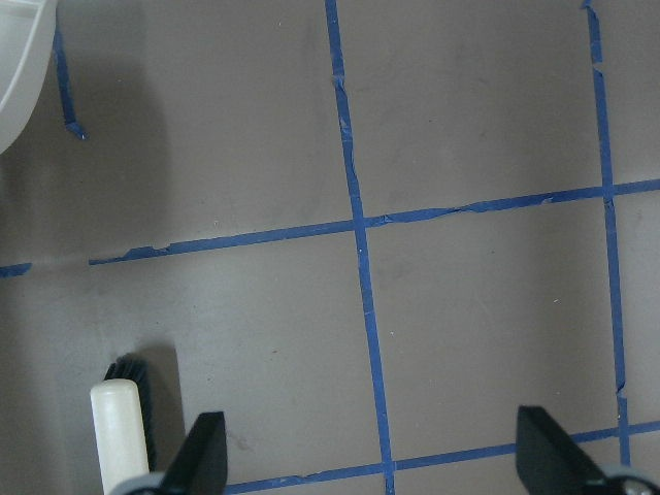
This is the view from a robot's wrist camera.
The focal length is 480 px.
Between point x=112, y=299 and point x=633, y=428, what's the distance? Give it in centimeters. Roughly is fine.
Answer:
About 52 cm.
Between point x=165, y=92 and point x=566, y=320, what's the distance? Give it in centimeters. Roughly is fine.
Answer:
About 43 cm.
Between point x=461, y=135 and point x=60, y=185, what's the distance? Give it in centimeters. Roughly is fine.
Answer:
About 37 cm.
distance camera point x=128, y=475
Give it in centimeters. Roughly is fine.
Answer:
About 41 cm.
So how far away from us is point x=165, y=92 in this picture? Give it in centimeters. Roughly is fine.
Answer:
About 43 cm.
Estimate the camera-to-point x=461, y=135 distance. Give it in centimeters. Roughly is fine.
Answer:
About 44 cm.
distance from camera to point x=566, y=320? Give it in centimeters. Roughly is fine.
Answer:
About 46 cm.
